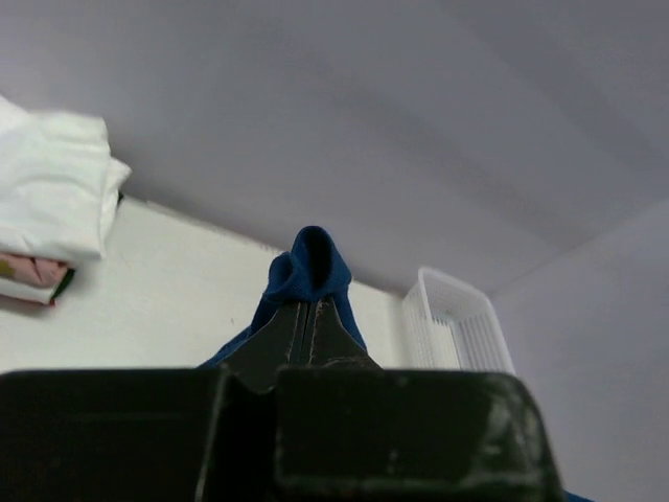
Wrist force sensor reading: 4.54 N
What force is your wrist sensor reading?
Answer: My wrist force sensor reads 4.54 N.
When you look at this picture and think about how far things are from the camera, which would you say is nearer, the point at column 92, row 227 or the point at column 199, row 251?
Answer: The point at column 92, row 227
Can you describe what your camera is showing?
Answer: My dark gripper is holding up a piece of blue fabric over a white surface, with a stack of folded cloth on the left, a white slatted basket on the right and a plain greyish wall behind.
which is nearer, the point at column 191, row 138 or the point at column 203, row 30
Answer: The point at column 203, row 30
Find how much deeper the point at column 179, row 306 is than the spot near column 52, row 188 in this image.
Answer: About 12.7 cm
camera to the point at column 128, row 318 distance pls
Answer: About 58.4 cm
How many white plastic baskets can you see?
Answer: I can see one white plastic basket.
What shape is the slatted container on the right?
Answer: It is rectangular with rounded corners.
